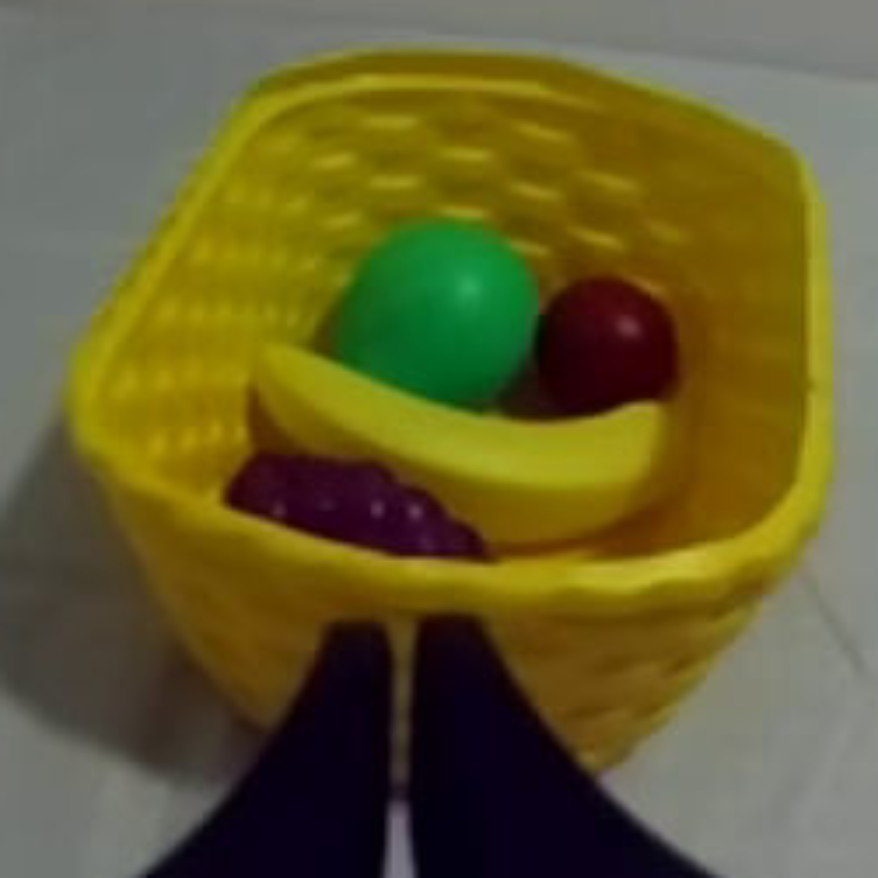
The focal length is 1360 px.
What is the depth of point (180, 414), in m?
0.399
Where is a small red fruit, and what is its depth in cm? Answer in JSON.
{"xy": [603, 341], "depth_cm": 45.1}
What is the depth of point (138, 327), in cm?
37.5
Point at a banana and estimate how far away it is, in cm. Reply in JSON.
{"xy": [536, 480], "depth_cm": 41.1}
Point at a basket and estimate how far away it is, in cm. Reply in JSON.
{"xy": [627, 183], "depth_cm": 46.6}
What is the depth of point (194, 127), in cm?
64.6
